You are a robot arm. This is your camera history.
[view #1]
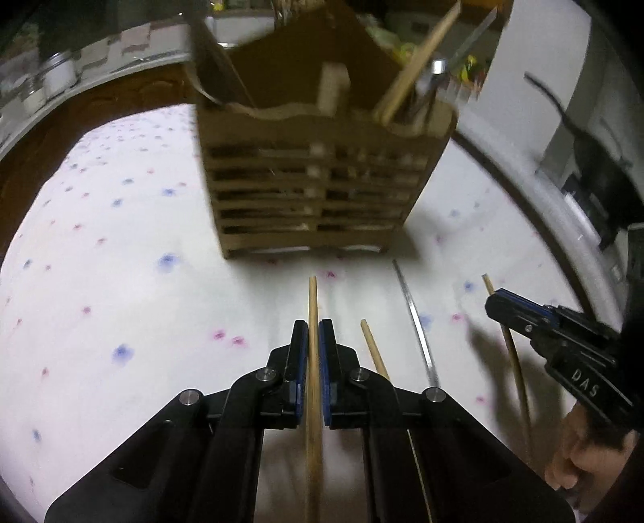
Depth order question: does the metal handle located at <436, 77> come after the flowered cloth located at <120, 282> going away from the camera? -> no
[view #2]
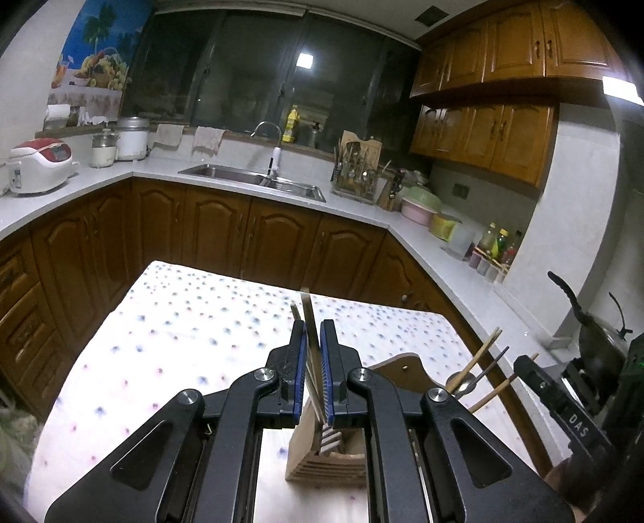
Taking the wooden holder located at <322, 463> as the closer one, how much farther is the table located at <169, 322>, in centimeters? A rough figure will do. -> approximately 20 cm
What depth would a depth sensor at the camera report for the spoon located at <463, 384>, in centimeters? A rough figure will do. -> approximately 20 cm
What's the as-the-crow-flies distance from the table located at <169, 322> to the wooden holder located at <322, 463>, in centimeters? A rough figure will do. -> approximately 33 cm
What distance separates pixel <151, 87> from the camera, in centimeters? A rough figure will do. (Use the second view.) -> approximately 132 cm
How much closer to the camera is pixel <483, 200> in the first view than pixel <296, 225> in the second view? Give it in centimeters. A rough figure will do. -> 93 cm
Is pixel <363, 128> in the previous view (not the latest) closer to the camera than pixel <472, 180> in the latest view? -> yes
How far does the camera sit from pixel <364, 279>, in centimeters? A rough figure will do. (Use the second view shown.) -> approximately 140 cm
